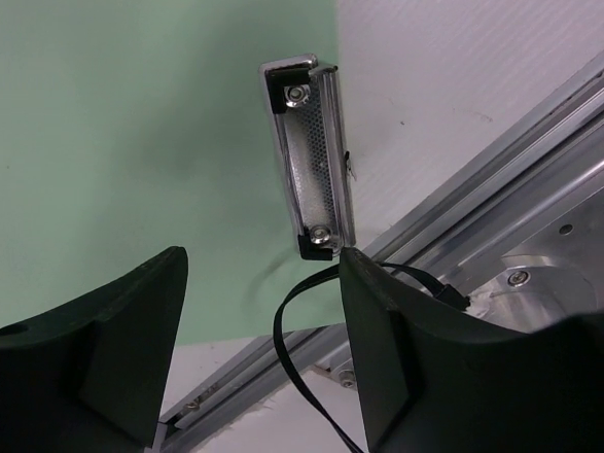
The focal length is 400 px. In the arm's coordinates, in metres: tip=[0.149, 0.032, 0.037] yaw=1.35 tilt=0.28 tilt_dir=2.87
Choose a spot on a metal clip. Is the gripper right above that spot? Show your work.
Metal clip: at (310, 153)
Where the gripper would land: (263, 190)
Gap right in the picture ≈ 0.020 m
Gap up in the picture ≈ 0.021 m
Picture right, in the arm's axes = (cos(yaw), sin(yaw)) = (cos(1.35), sin(1.35)) = (0.219, 0.976)
Picture up, in the arm's axes = (-sin(yaw), cos(yaw)) = (-0.976, 0.219)
Move = gap right × picture right + gap up × picture up = 0.020 × (0.219, 0.976) + 0.021 × (-0.976, 0.219) = (-0.016, 0.024) m
New position = tip + move = (0.149, 0.032) + (-0.016, 0.024) = (0.133, 0.056) m
Distance to move = √((-0.016)² + 0.024²) = 0.029 m
Lined up (within 0.02 m)? 0.029 ≥ 0.02, so no
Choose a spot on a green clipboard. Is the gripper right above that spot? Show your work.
Green clipboard: at (99, 113)
Where the gripper would land: (263, 190)
Gap right in the picture ≈ -0.066 m
Gap up in the picture ≈ 0.038 m
Picture right, in the arm's axes = (cos(yaw), sin(yaw)) = (cos(1.35), sin(1.35)) = (0.219, 0.976)
Picture up, in the arm's axes = (-sin(yaw), cos(yaw)) = (-0.976, 0.219)
Move = gap right × picture right + gap up × picture up = -0.066 × (0.219, 0.976) + 0.038 × (-0.976, 0.219) = (-0.052, -0.056) m
New position = tip + move = (0.149, 0.032) + (-0.052, -0.056) = (0.097, -0.024) m
Distance to move = √((-0.052)² + (-0.056)²) = 0.076 m
Lined up (within 0.02 m)? 0.076 ≥ 0.02, so no
